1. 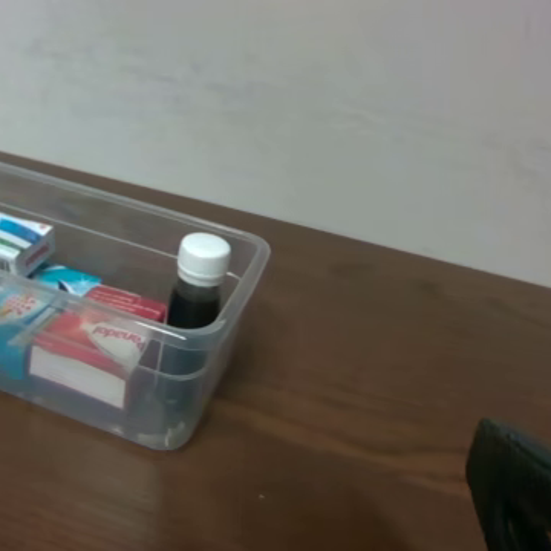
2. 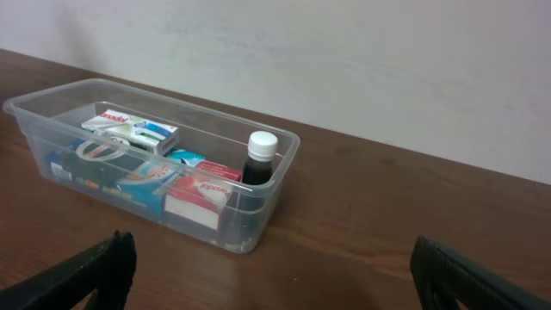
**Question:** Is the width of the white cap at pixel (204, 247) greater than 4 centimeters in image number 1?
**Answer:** No.

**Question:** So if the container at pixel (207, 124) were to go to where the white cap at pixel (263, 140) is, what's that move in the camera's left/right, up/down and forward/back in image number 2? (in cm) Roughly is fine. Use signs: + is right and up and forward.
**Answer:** +8, -3, -9

